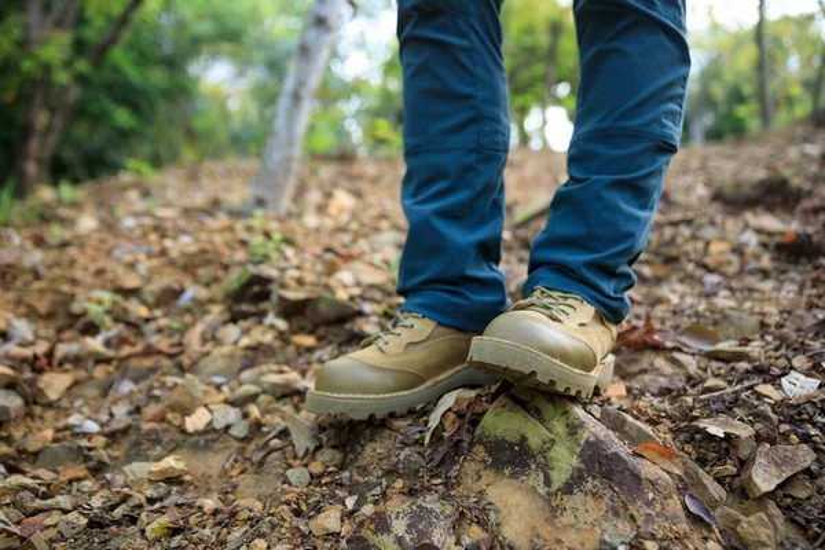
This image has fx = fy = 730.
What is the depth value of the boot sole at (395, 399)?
80.4 cm

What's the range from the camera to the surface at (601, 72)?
77.0 cm

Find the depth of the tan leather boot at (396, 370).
80.9 cm

